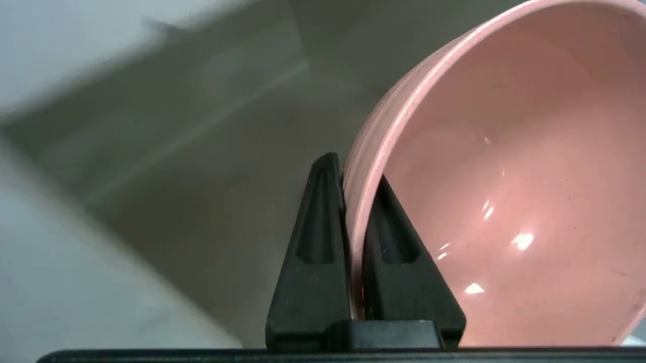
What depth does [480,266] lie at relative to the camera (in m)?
0.185

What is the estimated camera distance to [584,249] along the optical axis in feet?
0.563

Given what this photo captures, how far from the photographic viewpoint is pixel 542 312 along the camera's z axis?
0.570 feet

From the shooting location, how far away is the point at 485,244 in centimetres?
18.6

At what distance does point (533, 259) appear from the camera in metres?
0.182

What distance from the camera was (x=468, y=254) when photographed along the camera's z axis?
0.612 feet

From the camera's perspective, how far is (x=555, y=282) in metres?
0.176

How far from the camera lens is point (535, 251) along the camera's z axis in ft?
0.597

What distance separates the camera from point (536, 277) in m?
0.180
